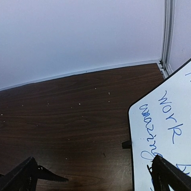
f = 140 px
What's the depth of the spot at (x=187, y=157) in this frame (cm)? Maybe 18.9 cm.
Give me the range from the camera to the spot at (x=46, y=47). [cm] Depth: 51.2 cm.
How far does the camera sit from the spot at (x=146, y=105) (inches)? The camera is 13.4 in from the spot at (x=146, y=105).
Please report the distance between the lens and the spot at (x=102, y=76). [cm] That's 54.5 cm.
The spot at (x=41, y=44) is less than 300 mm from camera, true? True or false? False
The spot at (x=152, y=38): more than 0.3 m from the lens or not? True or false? True
